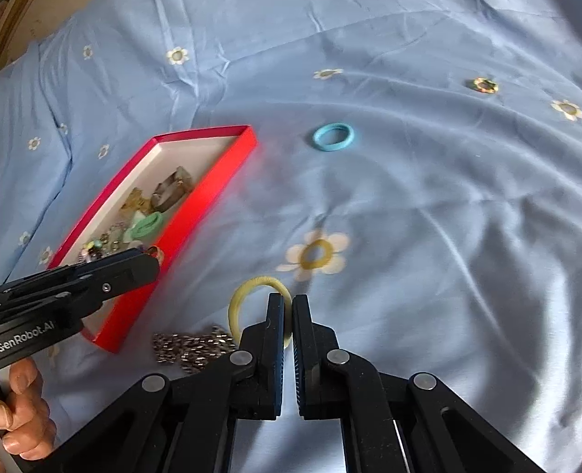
Query: Say the depth of the spot at pixel (239, 405). [cm] Number only.
Result: 6.5
Query: Say which is more distant from the camera: the spot at pixel (350, 186) or the spot at pixel (286, 140).
Result: spot at pixel (286, 140)
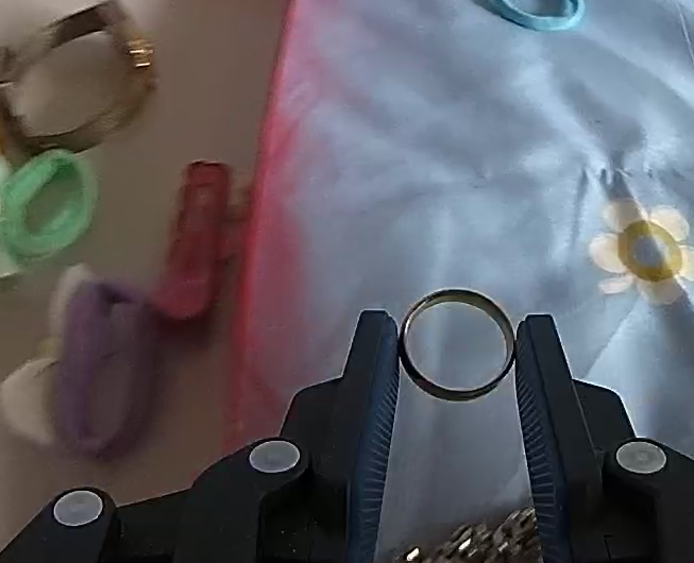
Query: Say the depth of the spot at pixel (281, 512). [cm] Number only.
Result: 7.9
Query: Say which is more distant from the camera: the spot at pixel (315, 472) or the spot at pixel (342, 23).
Result: spot at pixel (342, 23)
